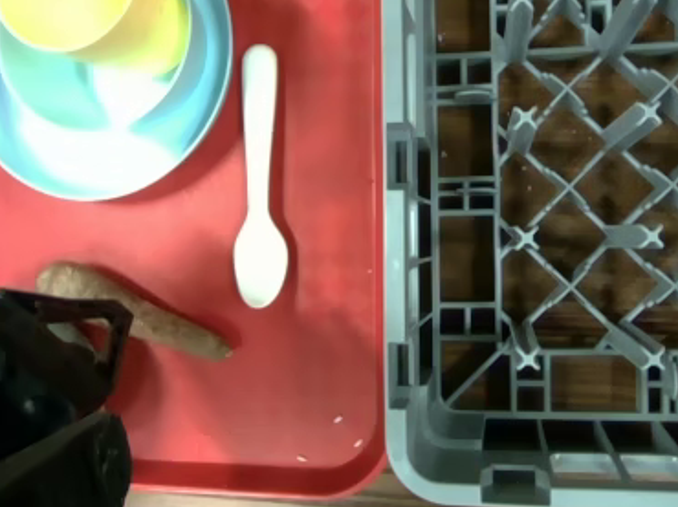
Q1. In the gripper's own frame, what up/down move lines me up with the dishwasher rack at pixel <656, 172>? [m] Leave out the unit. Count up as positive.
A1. -0.043

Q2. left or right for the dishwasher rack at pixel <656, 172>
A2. right

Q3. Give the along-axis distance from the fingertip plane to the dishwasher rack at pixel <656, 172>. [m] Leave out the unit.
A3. 0.252

